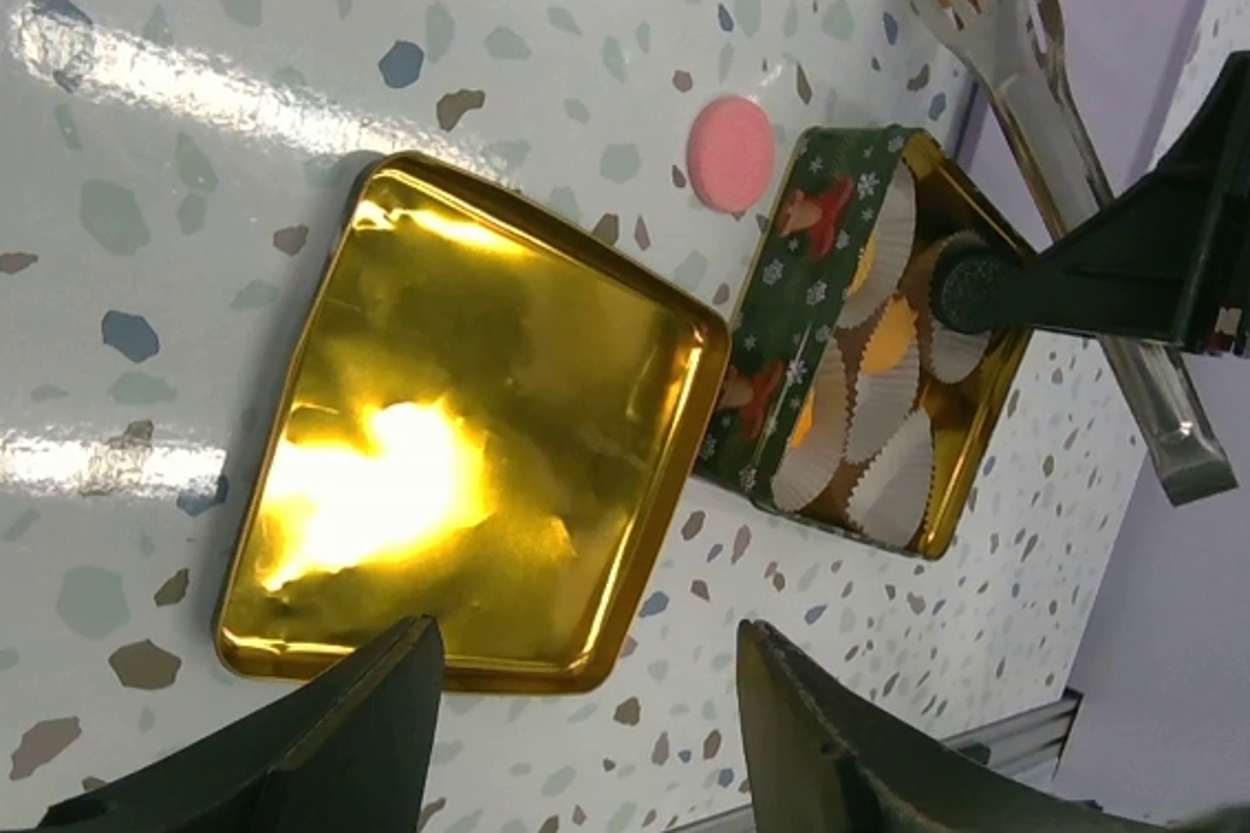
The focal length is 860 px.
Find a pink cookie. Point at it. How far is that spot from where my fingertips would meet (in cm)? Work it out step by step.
Where the fingertips would meet: at (586, 631), depth ≈ 14.8 cm
Pink cookie: at (730, 139), depth ≈ 34.8 cm
Ahead = object depth − fingertip depth = 34.8 − 14.8 = 20.0 cm
Right of the fingertips ≈ 4.8 cm
Down from the fingertips ≈ -16.7 cm
Straight-line distance = √(ahead² + right² + down²) = √(20.0² + 4.8² + (-16.7)²) = 26.5 cm
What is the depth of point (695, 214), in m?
0.35
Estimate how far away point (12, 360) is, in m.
0.22
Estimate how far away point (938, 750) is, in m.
0.09
